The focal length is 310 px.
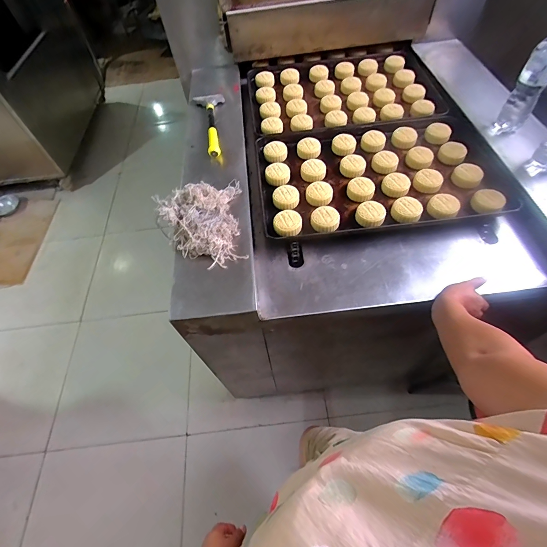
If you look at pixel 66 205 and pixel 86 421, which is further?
pixel 66 205

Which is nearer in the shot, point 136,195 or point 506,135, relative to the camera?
point 506,135

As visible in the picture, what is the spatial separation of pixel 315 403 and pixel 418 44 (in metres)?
1.414

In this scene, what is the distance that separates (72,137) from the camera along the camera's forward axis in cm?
215.0

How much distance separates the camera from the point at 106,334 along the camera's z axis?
147.3 cm

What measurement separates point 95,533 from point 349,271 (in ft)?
4.532

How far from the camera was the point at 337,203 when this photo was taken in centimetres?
78.6

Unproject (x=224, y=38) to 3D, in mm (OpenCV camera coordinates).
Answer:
(-164, -783, 1025)

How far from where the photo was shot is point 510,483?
216mm

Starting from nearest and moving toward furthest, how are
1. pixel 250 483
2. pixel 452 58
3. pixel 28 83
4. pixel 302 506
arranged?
pixel 302 506 < pixel 452 58 < pixel 250 483 < pixel 28 83

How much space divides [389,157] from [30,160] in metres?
2.163

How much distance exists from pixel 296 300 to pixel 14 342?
1.503 m

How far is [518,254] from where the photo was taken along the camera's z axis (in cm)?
72.0

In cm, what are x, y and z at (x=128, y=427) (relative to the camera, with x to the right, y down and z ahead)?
(-63.5, 67.3, 134.3)

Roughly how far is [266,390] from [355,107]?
1.047 meters

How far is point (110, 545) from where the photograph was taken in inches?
44.76

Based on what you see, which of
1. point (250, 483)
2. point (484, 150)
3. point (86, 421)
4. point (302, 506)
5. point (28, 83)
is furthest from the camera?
point (28, 83)

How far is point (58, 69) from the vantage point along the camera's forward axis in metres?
2.020

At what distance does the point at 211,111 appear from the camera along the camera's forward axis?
0.948m

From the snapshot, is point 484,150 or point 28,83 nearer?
point 484,150

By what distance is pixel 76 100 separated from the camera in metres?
2.193

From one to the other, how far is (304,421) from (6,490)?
1.220 m

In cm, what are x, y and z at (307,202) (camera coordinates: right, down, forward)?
(8.7, -18.0, 78.1)
